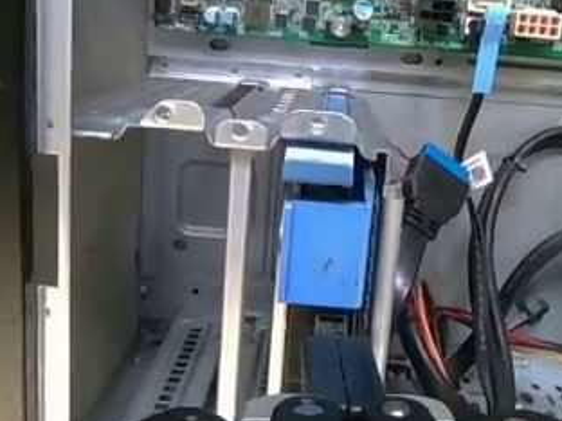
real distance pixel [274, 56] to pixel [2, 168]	18cm
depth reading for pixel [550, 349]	29cm
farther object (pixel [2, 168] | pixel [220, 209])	Pixel [220, 209]
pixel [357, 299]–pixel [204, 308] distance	18cm
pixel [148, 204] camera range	34cm
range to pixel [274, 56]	31cm
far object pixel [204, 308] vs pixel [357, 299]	Pixel [204, 308]
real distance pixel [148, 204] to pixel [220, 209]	3cm
